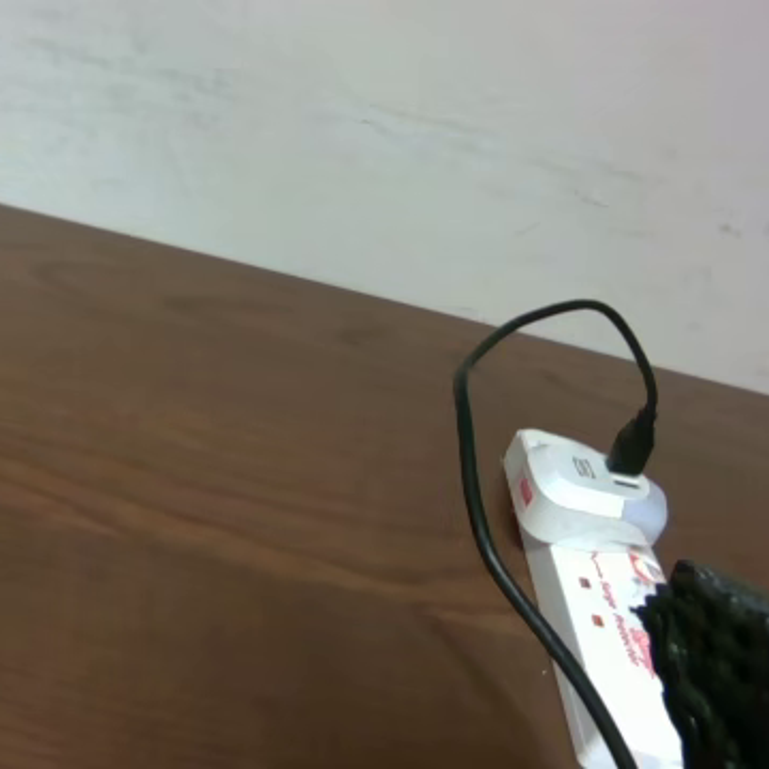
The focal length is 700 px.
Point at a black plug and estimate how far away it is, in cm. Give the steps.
Position in the image: (631, 449)
Edges: (622, 473), (646, 411)
Size in the image = √((646 − 622)² + (473 − 411)²) = 66 px
True size ≈ 3.3 cm
Distance from the camera = focal length × true size ÷ size in the image = 700 × 3.3 ÷ 66 = 35.0 cm
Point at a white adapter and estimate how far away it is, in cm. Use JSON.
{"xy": [588, 511], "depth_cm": 32.5}
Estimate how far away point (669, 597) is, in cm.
9.0
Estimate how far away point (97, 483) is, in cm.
34.1
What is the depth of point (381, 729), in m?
0.259
